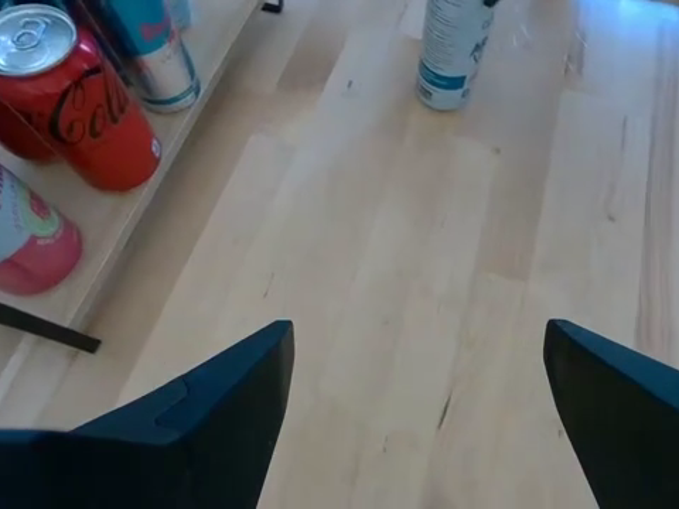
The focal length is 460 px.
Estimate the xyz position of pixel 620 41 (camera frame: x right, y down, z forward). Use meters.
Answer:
(0.312, -0.237, 0.486)

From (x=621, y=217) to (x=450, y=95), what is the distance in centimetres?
19.5

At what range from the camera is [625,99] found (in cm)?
45.4

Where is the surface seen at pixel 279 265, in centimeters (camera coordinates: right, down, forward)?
(-5.1, 0.9, 39.4)

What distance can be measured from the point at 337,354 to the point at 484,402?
0.393ft

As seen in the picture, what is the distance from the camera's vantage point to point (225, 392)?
7.1 cm

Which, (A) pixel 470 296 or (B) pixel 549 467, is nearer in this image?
(B) pixel 549 467

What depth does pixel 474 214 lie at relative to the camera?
1.335 feet

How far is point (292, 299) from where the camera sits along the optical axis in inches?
15.04

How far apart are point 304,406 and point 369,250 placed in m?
0.14

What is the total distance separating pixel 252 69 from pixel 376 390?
344 mm

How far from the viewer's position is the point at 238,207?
41.7cm

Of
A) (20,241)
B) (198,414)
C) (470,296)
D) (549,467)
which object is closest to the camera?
(198,414)

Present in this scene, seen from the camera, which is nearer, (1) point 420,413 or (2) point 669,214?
(1) point 420,413

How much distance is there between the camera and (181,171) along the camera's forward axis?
434mm

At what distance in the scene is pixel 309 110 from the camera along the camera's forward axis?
45.9 centimetres

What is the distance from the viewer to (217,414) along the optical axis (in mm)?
68
